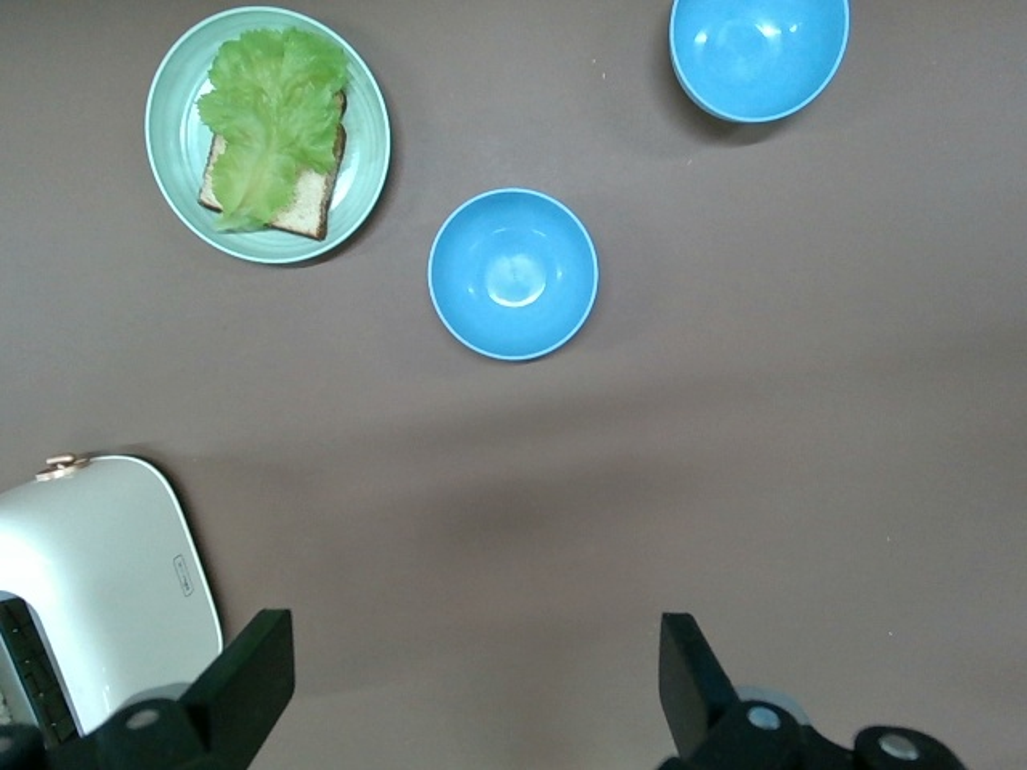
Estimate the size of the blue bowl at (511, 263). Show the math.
Physical span ≈ 13.6 cm
Opposite edges: (453, 334), (573, 214)
Span in the image = √((573 - 453)² + (334 - 214)²) = 170 px
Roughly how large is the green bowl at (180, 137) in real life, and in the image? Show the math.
Physical span ≈ 20.3 cm
Opposite edges: (176, 43), (358, 226)
Span in the image = √((358 - 176)² + (226 - 43)²) = 258 px
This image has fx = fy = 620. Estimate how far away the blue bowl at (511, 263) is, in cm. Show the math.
Distance from the camera = focal length × physical span / span in the image = 620 × 13.6 / 170 = 49.6 cm
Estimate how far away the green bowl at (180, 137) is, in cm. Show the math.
Distance from the camera = focal length × physical span / span in the image = 620 × 20.3 / 258 = 48.8 cm
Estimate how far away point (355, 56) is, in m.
0.490
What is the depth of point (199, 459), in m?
0.575
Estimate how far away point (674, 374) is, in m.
0.557
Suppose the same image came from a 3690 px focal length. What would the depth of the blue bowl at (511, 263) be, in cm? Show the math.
Distance from the camera = focal length × physical span / span in the image = 3690 × 13.6 / 170 = 295.2 cm
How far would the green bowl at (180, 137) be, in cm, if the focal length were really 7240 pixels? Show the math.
Distance from the camera = focal length × physical span / span in the image = 7240 × 20.3 / 258 = 569.7 cm
